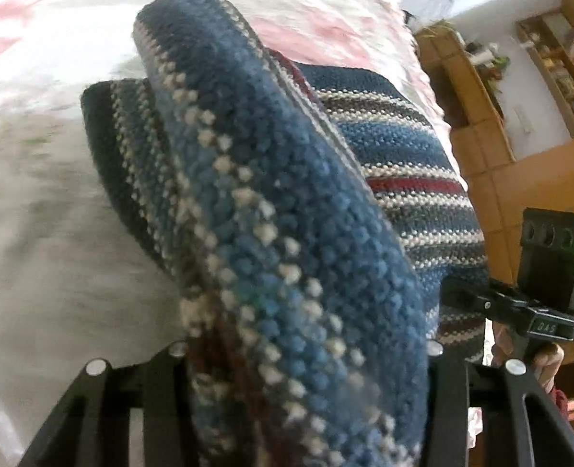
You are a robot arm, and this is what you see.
Query: Is point <518, 121> nearer the camera than point <434, 364> is?
A) Yes B) No
Result: B)
Query: Compared with point <246, 217>, is point <131, 315> farther from the camera?
A) No B) Yes
Result: B)
Query: what is distance of point <55, 233> to the camera
A) 11.6 cm B) 24.2 cm
Result: A)
Query: For my depth test, please say which of point <491, 11> and point <544, 347> is the farther object.
A) point <491, 11> B) point <544, 347>
Result: A)
